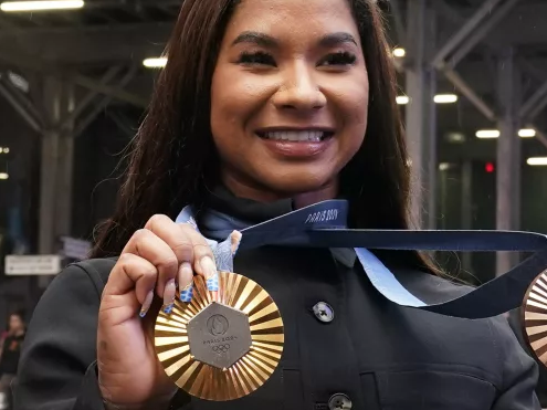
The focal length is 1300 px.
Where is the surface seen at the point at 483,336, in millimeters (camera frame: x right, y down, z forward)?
(221, 138, 1358)

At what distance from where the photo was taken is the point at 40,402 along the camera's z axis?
4.07 feet

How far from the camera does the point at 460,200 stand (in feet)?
46.0

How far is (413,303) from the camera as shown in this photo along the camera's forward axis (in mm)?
1240

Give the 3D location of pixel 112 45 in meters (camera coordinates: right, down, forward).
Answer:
(-1.96, -1.93, 15.91)

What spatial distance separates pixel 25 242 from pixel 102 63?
8.86 feet

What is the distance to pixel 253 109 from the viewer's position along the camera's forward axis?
1.27m

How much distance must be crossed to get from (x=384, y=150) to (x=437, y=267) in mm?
159

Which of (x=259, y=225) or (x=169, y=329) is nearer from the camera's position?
(x=169, y=329)

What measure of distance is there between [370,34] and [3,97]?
16.4 m

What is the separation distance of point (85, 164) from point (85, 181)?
26cm

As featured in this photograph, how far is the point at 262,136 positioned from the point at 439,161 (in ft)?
36.7

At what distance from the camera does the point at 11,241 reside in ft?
57.5

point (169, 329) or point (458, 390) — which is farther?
point (458, 390)

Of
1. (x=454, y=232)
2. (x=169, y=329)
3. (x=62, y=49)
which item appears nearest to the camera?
(x=169, y=329)

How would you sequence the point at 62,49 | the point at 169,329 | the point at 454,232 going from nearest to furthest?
the point at 169,329 < the point at 454,232 < the point at 62,49

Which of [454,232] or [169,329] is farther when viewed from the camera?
[454,232]

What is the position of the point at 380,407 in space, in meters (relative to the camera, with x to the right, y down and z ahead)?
(0.10, 0.20, 1.25)

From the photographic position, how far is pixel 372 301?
4.38 ft

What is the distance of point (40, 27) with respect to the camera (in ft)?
52.3

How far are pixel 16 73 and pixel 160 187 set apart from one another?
16.0m

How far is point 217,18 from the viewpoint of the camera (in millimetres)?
1291

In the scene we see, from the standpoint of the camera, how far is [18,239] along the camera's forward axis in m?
17.5
